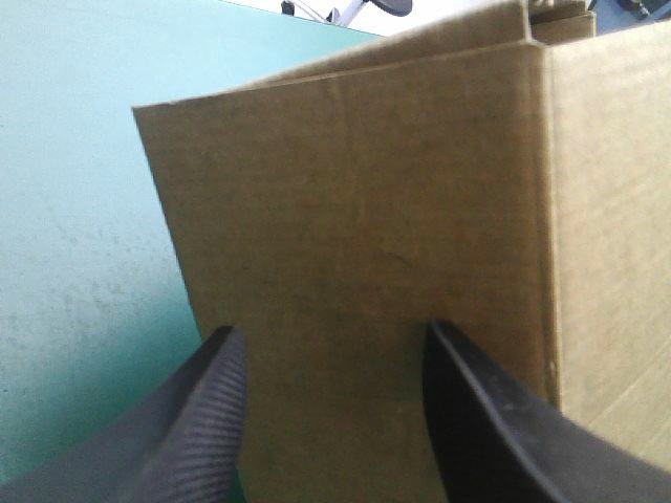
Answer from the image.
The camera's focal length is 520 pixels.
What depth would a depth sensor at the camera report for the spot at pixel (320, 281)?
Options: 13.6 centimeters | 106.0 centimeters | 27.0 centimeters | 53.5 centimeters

13.6 centimeters

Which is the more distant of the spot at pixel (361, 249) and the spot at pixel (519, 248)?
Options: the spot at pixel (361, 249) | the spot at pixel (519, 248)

the spot at pixel (361, 249)

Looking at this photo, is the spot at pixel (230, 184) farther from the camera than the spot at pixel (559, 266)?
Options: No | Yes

Yes

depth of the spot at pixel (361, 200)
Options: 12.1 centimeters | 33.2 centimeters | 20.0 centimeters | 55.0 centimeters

12.1 centimeters

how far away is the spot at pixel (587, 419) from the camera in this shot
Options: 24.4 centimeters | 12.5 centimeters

12.5 centimeters

